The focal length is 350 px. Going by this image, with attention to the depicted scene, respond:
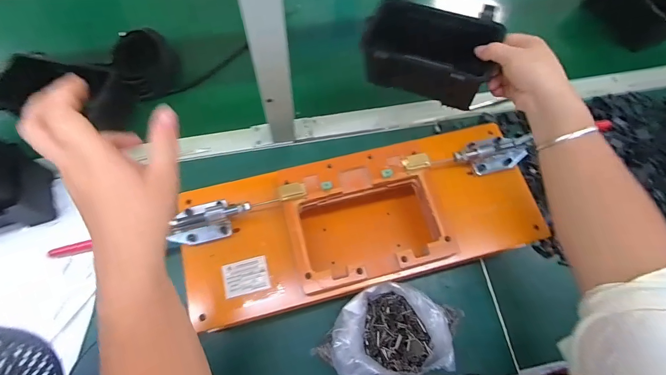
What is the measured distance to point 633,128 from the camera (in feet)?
1.99

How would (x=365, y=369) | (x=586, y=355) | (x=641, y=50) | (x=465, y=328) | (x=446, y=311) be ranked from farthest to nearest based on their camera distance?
(x=641, y=50) > (x=465, y=328) > (x=446, y=311) > (x=365, y=369) > (x=586, y=355)

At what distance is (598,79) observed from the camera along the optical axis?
2.251ft

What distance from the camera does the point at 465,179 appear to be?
0.49 m

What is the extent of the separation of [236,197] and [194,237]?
7.3 centimetres

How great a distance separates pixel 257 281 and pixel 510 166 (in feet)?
1.24

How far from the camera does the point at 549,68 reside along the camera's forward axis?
1.242ft

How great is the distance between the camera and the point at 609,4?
2.398ft

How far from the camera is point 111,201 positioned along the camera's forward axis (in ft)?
0.82

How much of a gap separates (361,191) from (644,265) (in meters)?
0.31

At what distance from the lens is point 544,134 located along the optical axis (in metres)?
0.41

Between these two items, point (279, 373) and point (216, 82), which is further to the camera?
point (216, 82)

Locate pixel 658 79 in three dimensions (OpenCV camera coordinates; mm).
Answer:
(680, -226, 730)

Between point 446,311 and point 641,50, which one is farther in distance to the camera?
point 641,50

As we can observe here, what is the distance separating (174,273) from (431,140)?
1.337ft

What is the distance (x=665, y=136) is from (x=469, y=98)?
1.437 feet

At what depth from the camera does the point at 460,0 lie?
135.2 cm

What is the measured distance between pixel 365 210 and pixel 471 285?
203 mm

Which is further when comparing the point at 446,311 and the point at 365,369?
the point at 446,311

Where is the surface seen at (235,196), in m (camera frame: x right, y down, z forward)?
(-0.131, 0.012, 0.469)

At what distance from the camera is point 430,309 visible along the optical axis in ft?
1.53

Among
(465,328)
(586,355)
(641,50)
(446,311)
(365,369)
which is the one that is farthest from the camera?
(641,50)

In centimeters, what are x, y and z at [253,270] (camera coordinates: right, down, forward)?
(-9.9, 10.4, 43.6)
